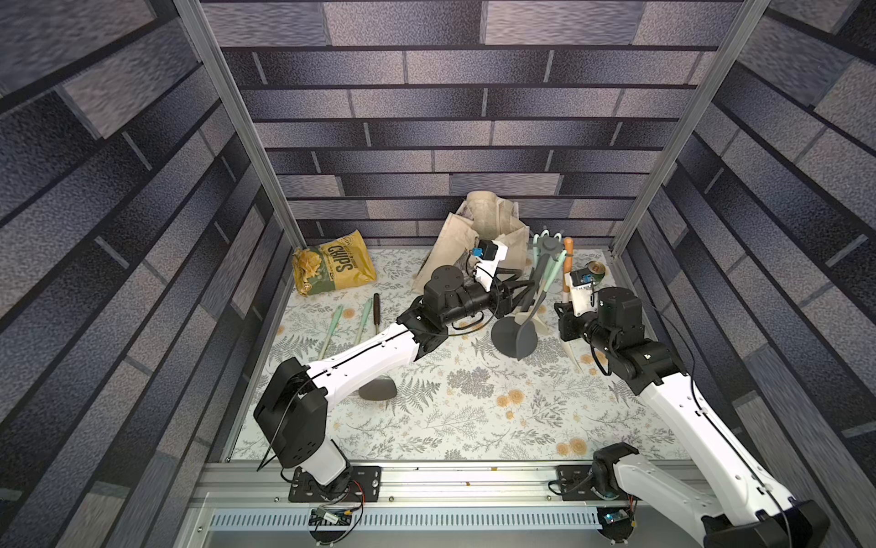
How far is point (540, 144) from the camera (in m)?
0.976
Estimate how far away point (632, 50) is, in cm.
79.1
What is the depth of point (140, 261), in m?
0.602
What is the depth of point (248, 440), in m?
0.819
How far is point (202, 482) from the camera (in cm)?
76.8
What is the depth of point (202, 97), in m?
0.766
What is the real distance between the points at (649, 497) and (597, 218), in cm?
87.3
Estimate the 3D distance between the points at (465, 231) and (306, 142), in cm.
52.8
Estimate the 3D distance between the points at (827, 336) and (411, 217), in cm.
103.0
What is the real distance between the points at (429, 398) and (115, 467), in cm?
61.2
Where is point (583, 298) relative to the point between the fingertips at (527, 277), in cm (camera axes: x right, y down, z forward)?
10.7, 4.1, -2.2
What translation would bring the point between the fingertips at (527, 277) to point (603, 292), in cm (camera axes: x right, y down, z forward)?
11.1, 2.7, -9.9
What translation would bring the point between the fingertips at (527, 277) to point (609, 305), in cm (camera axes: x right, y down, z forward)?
10.9, 4.8, -12.3
